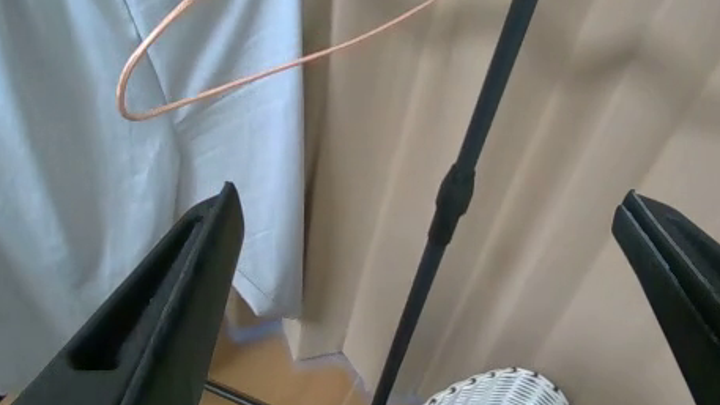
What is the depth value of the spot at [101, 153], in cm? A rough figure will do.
69cm

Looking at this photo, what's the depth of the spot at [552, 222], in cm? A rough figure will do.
77cm

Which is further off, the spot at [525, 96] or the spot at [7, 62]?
the spot at [525, 96]

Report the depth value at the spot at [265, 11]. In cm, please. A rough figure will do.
68cm

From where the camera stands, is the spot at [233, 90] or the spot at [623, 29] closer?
the spot at [623, 29]

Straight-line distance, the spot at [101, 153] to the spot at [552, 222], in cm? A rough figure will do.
65cm

